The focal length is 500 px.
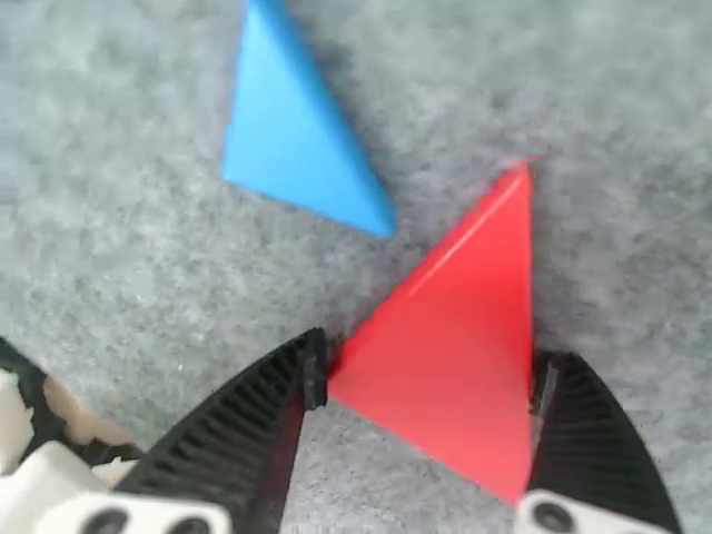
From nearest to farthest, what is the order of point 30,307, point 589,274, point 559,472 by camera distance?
point 559,472, point 589,274, point 30,307

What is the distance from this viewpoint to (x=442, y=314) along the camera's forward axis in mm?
107

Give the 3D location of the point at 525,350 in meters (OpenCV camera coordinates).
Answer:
(0.038, 0.019, 0.110)

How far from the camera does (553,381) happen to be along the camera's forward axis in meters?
0.11

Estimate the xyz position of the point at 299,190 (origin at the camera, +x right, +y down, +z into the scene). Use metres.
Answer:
(-0.010, -0.014, 0.097)

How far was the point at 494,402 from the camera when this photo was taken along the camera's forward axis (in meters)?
0.12

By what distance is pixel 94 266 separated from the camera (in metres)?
0.12

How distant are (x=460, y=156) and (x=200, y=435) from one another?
7.0 centimetres

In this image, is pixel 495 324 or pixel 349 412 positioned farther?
pixel 349 412

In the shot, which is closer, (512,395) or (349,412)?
(512,395)

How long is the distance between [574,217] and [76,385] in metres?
0.14

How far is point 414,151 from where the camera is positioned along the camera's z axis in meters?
0.10

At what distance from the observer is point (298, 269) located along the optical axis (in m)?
0.12

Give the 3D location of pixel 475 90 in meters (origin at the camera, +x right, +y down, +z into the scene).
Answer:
(0.022, -0.030, 0.090)

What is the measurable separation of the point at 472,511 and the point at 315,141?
121 mm

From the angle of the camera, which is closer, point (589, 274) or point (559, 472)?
point (559, 472)

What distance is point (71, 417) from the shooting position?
164 millimetres

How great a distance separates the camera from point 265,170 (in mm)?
96

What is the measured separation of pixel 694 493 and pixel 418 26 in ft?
0.45

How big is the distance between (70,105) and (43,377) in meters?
0.10

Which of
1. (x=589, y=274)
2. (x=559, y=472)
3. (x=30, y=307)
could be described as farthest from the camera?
(x=30, y=307)

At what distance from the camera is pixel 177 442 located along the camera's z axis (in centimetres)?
8.8
